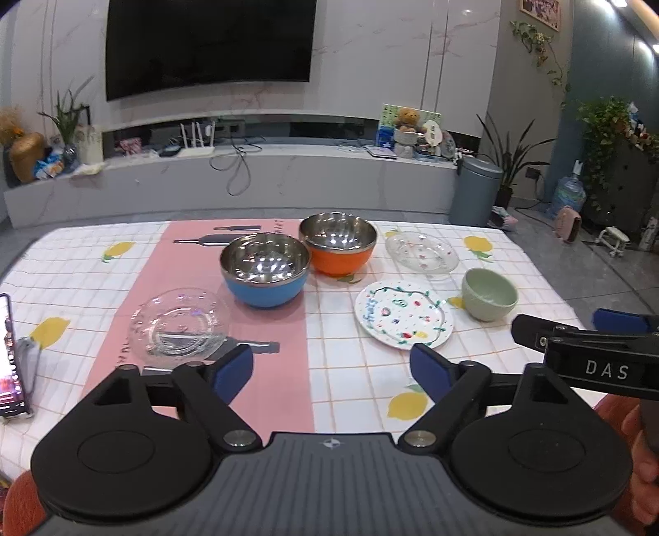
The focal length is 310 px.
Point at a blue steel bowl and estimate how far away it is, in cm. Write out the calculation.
Location: (266, 270)
Opposite edges: (223, 275), (309, 265)
Size in pixels = √((309 - 223)² + (275 - 265)²) = 87 px
Real size ≈ 12.0 cm
Distance from the camera = focal length × real size / size in pixels = 310 × 12.0 / 87 = 42.8 cm
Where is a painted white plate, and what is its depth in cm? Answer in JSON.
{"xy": [405, 314], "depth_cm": 45.1}
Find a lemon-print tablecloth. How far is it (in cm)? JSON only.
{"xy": [82, 272], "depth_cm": 46.1}
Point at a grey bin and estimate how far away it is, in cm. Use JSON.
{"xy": [474, 190], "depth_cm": 152.7}
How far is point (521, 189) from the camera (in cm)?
207.6
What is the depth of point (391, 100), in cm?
161.5
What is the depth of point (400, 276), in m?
0.53
